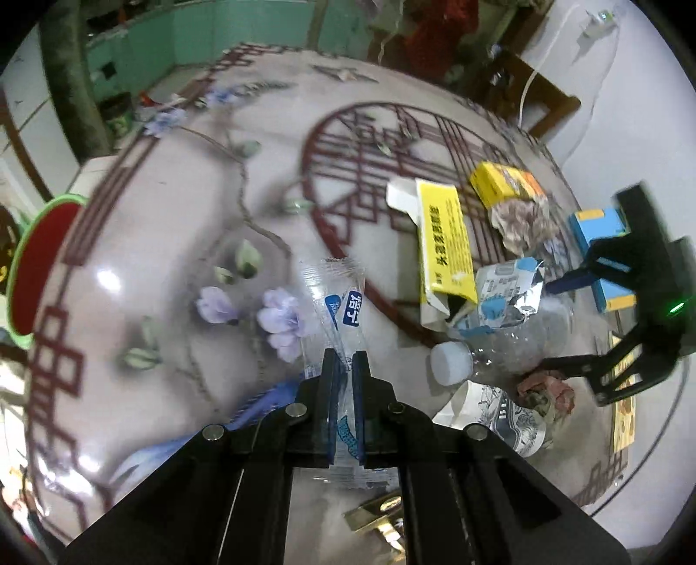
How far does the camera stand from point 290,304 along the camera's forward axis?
18.8 centimetres

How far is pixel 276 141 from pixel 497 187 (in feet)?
0.86

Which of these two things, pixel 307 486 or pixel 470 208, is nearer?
pixel 307 486

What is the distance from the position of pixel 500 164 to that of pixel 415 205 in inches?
10.58

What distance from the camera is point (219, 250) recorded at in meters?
0.19

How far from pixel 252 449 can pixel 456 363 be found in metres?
0.15

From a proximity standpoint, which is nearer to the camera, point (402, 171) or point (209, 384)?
point (209, 384)

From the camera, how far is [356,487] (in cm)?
14.4

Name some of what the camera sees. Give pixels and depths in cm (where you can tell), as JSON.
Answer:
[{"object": "blue box", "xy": [596, 226]}, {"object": "round patterned table", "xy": [173, 278], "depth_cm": 17.2}, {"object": "long clear plastic wrapper", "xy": [341, 304]}, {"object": "reddish crumpled scrap", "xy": [542, 388], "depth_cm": 16.6}, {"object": "long yellow carton", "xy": [443, 244], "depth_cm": 18.1}, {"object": "foil wrapper", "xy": [509, 291]}]

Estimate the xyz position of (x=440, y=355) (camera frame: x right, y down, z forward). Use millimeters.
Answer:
(69, 50, 178)

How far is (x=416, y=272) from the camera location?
0.23 m

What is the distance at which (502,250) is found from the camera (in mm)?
273

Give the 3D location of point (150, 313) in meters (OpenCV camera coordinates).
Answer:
(-0.141, 0.020, 0.157)

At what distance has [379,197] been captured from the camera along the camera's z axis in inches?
10.00

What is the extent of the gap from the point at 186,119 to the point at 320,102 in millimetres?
186

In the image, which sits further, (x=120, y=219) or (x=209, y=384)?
(x=120, y=219)

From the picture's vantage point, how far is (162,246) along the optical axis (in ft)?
0.59

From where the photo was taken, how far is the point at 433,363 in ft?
0.61
